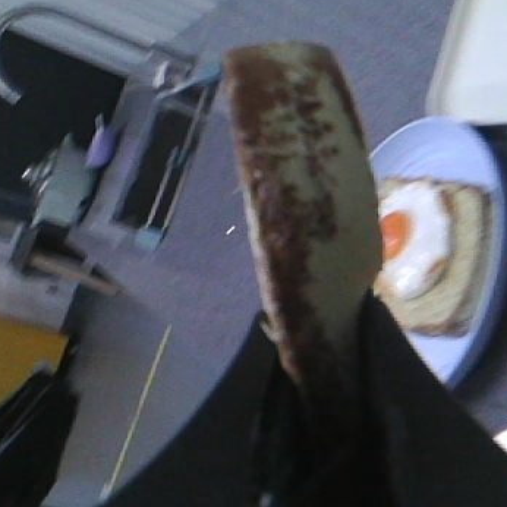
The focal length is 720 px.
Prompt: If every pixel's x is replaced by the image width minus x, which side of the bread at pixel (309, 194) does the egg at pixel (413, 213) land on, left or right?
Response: left

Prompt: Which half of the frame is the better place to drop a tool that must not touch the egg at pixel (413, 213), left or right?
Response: left

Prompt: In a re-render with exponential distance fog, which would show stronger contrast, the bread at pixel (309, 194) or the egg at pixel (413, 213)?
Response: the bread

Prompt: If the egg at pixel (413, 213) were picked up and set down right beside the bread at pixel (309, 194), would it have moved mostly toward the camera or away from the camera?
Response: toward the camera

